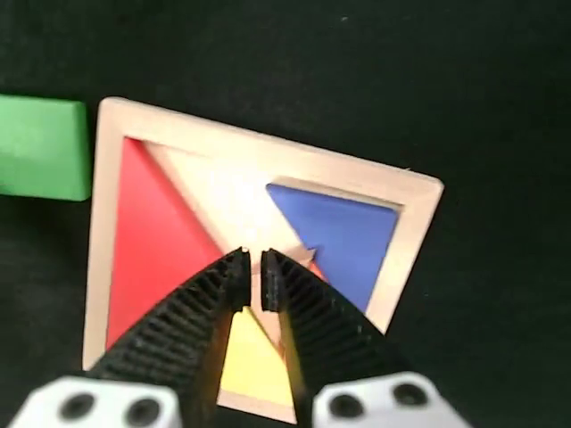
Give the depth of the spot at pixel (542, 141) relative to the camera.
13.9 cm
How far is the spot at pixel (104, 144) from me, looking through this camera?
14.7 cm
Please tell me the depth of the spot at pixel (115, 132) as seen from the camera.
14.6 cm
